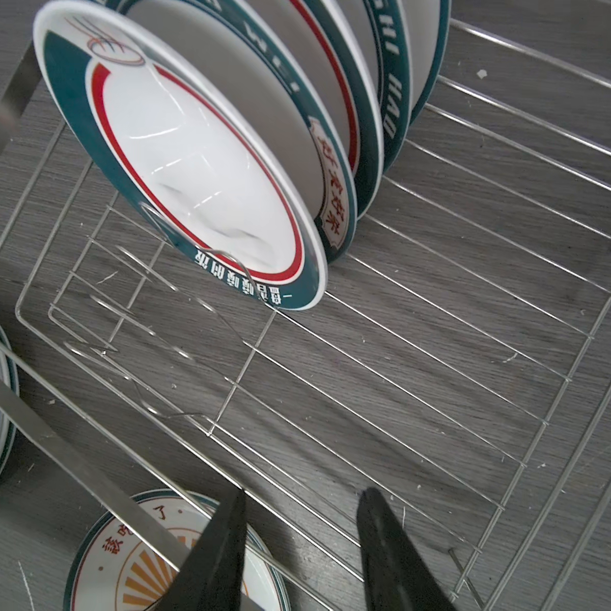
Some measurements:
The horizontal direction the plate near [161, 132] must move in the image to reach the dish rack near [433, 391] is right.
The way the plate near [161, 132] must go, vertically in the frame, to land at the dish rack near [433, 391] is down.
